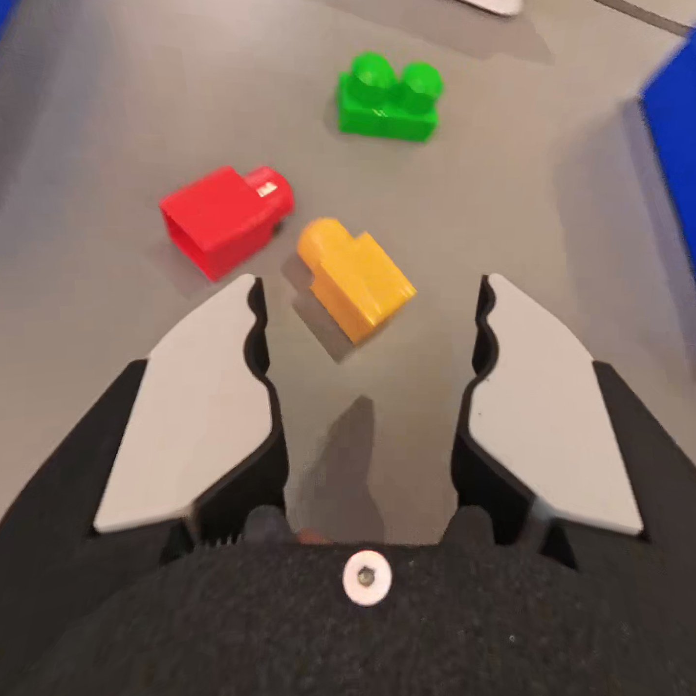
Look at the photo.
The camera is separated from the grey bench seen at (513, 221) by 10.0 inches.
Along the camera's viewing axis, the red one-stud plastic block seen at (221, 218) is 6.8 inches out.
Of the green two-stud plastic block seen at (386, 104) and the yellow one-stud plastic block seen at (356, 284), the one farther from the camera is the green two-stud plastic block.
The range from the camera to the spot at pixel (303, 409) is 7.6 inches.
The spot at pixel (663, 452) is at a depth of 2.7 inches.
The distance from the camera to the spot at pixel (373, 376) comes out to 8.1 inches.
